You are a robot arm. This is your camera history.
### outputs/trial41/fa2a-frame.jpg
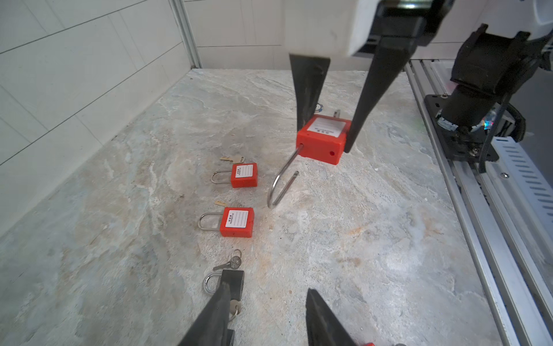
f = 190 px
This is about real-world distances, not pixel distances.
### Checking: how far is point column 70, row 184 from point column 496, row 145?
822 mm.

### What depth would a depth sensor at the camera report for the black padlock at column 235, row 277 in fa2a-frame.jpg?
246 mm.

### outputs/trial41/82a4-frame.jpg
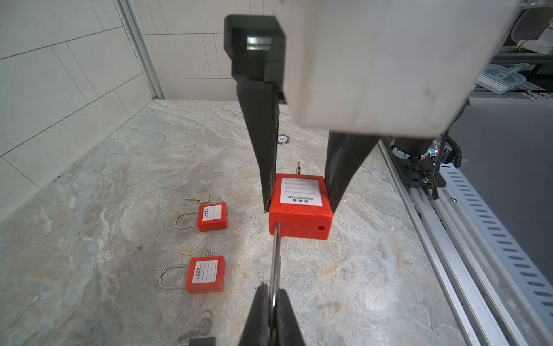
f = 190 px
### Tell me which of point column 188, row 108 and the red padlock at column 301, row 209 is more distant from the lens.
Point column 188, row 108.

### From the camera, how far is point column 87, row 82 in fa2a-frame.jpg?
453 mm.

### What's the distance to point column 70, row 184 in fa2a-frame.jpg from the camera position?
401 mm.

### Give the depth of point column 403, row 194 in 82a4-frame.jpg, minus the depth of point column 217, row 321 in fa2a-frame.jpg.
291 mm.

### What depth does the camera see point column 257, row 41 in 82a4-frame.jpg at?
95 mm.

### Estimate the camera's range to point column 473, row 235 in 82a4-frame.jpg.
296 mm.

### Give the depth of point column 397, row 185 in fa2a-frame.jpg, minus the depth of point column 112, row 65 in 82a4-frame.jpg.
-248 mm.

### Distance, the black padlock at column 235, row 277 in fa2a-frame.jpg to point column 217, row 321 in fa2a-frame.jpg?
190 mm.

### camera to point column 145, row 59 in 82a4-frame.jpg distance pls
661 mm.

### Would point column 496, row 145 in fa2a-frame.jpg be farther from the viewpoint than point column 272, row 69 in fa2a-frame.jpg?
No.

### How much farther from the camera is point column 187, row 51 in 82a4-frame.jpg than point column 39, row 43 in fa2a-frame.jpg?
276 mm.

